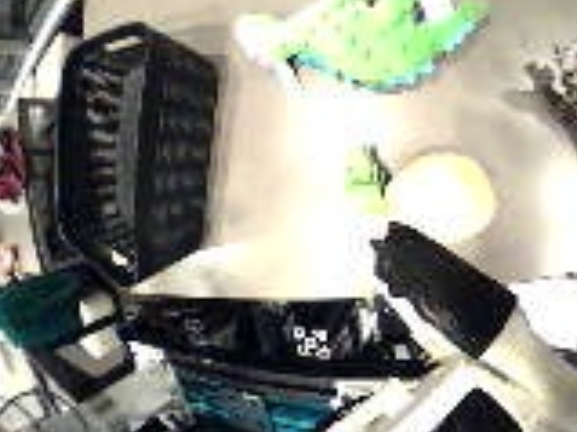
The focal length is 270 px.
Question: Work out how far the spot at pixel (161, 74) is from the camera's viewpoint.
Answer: 28.1 centimetres

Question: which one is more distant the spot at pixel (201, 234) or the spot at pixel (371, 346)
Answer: the spot at pixel (371, 346)

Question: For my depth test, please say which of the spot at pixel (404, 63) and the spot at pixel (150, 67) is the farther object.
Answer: the spot at pixel (150, 67)

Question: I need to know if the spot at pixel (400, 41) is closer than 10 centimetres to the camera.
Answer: no

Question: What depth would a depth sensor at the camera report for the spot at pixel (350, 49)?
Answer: 23.9 centimetres

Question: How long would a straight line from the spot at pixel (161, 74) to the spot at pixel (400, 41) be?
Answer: 26.6 centimetres

